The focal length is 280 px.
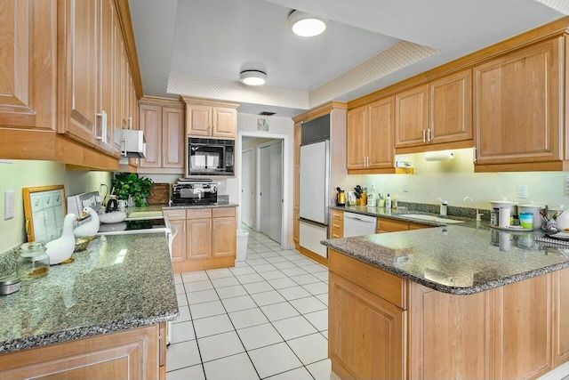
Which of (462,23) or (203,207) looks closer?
(462,23)

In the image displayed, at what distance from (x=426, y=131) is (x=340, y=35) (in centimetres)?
131

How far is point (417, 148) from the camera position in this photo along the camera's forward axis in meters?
3.09

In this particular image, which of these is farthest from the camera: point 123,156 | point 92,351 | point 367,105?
point 367,105

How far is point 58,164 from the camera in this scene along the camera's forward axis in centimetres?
181

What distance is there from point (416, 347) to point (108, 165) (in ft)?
5.66

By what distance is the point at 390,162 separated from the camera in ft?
11.3

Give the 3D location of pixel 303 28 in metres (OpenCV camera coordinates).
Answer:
(0.16, -1.37, 2.40)

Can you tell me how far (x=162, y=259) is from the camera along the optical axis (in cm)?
144

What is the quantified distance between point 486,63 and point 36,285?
3.29 meters

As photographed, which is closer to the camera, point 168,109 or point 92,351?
point 92,351

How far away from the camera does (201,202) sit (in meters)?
4.01

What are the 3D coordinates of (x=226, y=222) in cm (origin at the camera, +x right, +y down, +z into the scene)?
(-82, 45, 397)

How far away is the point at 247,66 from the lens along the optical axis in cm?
348

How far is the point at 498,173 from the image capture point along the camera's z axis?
264cm

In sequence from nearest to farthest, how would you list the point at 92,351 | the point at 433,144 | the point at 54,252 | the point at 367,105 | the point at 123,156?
the point at 92,351 < the point at 54,252 < the point at 123,156 < the point at 433,144 < the point at 367,105

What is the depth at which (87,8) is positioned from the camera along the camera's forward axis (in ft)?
3.35

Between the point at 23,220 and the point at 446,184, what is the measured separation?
3.55 meters

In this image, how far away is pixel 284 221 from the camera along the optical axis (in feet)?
16.4

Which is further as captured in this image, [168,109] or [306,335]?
[168,109]

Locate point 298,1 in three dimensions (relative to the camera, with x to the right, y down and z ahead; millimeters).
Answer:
(87, -1188, 1783)

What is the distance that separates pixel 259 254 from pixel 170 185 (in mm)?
1769

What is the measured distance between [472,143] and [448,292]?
2012 millimetres
